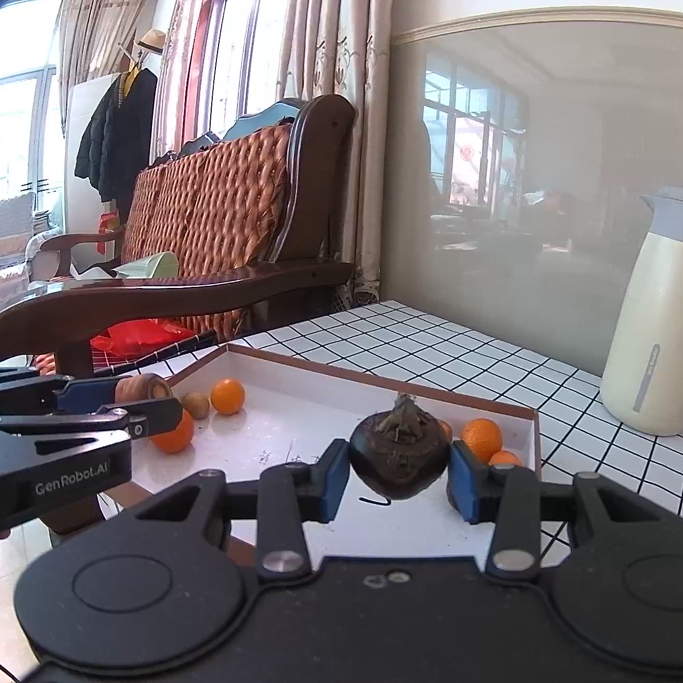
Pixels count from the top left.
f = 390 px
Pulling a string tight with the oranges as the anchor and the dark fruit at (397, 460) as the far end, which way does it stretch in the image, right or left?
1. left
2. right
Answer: 2
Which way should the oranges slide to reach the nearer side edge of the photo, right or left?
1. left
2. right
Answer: 1
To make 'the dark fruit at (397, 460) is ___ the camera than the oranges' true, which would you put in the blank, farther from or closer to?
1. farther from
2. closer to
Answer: 2
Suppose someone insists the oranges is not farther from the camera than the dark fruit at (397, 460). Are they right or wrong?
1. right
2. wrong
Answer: 2
